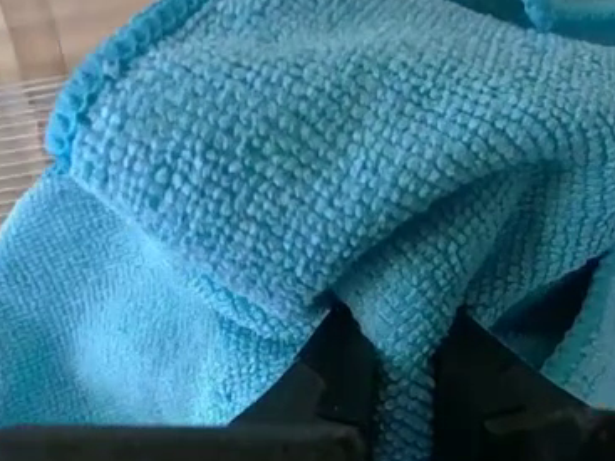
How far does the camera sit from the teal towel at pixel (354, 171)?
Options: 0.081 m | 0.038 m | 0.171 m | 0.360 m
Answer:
0.081 m
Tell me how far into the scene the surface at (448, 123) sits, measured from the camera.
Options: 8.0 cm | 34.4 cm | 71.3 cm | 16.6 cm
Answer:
8.0 cm
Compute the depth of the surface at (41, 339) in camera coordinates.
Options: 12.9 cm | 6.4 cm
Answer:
12.9 cm
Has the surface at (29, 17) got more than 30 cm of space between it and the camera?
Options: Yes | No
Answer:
No
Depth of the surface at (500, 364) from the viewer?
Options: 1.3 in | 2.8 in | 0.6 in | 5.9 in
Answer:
2.8 in
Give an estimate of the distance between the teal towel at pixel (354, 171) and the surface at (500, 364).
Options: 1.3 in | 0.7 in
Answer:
1.3 in
